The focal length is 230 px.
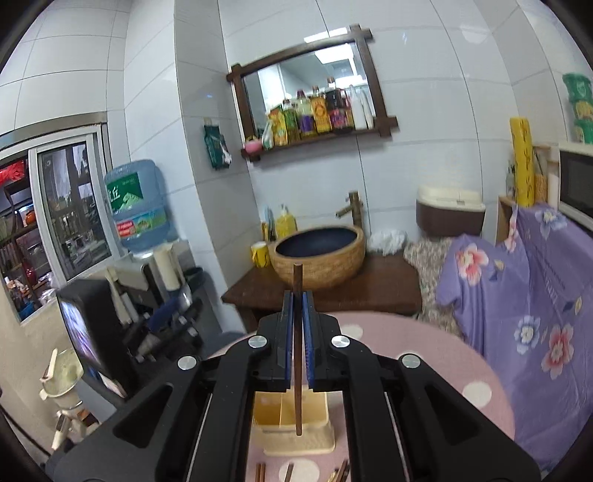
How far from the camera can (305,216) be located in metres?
1.158

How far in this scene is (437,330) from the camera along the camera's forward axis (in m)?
0.478

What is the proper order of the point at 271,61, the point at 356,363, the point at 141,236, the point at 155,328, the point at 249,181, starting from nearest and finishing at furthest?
the point at 356,363, the point at 155,328, the point at 141,236, the point at 271,61, the point at 249,181

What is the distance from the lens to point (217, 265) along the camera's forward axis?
95.1cm

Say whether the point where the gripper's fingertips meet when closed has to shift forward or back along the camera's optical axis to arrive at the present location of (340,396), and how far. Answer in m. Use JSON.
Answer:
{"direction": "forward", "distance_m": 0.261}

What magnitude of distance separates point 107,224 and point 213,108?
0.789 m

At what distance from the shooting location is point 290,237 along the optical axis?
1.028m

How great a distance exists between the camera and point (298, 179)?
3.611 ft

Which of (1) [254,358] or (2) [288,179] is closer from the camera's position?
(1) [254,358]

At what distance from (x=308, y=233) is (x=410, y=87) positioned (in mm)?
841

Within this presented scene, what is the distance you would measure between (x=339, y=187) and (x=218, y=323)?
941mm

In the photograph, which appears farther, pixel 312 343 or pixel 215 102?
pixel 215 102

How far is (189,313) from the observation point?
21.6 centimetres

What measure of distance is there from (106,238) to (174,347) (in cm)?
110.1

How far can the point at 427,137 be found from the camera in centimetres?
81.1

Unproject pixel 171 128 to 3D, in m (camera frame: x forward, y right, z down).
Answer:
(0.780, -0.533, -0.469)

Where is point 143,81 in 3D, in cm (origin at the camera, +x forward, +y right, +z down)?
(74.2, -77.9, -79.7)

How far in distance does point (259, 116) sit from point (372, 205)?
0.735 meters

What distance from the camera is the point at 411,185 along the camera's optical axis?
91.8 cm

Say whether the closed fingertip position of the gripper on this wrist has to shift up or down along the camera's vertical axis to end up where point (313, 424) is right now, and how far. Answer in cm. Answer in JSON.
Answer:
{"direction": "down", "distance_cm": 20.0}

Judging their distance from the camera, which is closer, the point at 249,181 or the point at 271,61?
the point at 271,61

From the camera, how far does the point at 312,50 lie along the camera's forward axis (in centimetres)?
79.5

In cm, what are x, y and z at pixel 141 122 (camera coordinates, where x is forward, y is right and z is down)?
(83.2, -78.0, -58.2)

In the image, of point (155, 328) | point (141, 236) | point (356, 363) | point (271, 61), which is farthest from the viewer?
point (271, 61)

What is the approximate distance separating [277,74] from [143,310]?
1.357m

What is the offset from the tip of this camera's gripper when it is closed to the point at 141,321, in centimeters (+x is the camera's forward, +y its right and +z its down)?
(6.8, -17.3, 5.5)

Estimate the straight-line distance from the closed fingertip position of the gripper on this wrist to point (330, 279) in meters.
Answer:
0.656
